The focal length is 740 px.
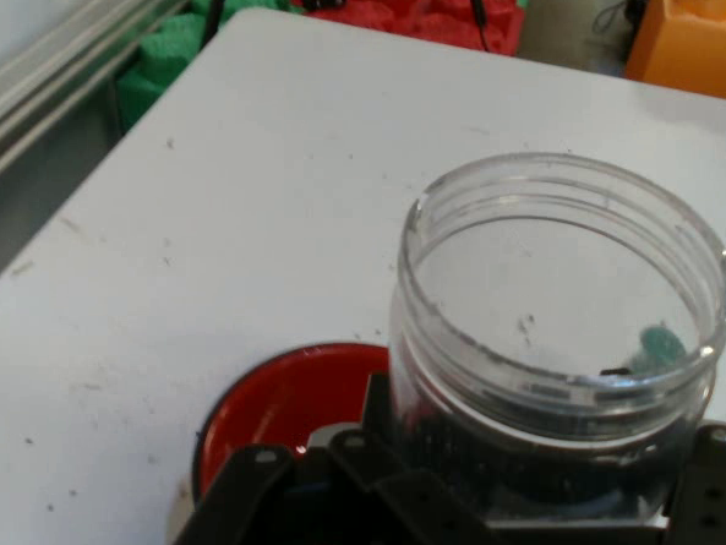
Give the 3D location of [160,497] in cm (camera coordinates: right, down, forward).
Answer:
(-11.0, 12.3, 40.6)

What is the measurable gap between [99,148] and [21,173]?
0.174 metres

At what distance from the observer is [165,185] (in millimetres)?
605

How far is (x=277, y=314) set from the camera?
0.515 meters

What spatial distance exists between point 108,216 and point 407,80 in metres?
0.349

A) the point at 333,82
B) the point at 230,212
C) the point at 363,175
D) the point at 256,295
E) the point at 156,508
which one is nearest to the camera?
the point at 156,508

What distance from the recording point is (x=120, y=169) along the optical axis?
0.613 meters

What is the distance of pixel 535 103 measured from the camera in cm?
75.6

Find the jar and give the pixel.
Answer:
[558,352]

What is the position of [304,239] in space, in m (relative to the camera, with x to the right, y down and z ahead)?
(-0.046, -0.026, 0.575)

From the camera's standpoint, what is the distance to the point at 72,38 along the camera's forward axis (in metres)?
0.788

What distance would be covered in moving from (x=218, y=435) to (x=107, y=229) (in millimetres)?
251

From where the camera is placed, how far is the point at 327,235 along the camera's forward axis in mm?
580

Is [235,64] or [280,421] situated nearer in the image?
[280,421]

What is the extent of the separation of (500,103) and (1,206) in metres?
0.548

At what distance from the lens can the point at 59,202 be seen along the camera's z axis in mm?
939

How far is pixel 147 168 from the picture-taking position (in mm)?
619

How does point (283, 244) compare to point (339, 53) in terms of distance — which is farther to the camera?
point (339, 53)

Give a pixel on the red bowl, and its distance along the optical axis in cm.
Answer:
(289, 405), 41.5 cm
